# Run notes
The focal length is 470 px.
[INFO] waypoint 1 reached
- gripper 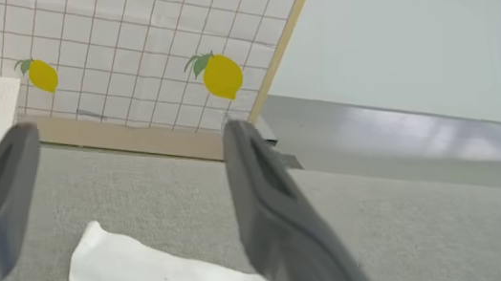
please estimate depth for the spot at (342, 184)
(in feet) 1.5
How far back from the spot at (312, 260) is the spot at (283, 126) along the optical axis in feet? 3.8
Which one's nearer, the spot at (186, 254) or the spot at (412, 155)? spot at (186, 254)
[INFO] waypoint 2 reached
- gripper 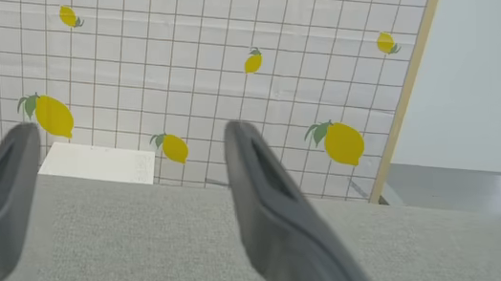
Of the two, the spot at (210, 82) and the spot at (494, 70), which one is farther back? spot at (494, 70)
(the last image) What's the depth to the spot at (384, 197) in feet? 3.7
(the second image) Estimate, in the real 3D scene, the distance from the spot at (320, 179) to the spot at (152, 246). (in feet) 2.4
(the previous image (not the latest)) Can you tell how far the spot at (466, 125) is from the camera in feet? 5.2
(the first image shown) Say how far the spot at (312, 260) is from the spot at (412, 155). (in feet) 4.3
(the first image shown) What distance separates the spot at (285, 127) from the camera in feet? 4.1
